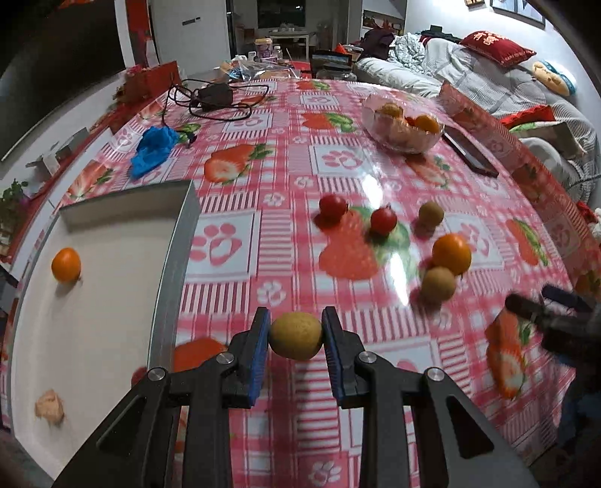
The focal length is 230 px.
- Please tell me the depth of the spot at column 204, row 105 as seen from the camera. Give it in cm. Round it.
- 35 cm
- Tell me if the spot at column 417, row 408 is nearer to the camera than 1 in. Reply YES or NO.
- NO
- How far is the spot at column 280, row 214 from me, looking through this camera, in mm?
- 197 mm
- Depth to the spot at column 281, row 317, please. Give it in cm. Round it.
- 11 cm
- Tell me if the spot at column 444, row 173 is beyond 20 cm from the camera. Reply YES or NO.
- YES
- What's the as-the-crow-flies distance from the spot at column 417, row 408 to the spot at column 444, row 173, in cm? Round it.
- 30 cm
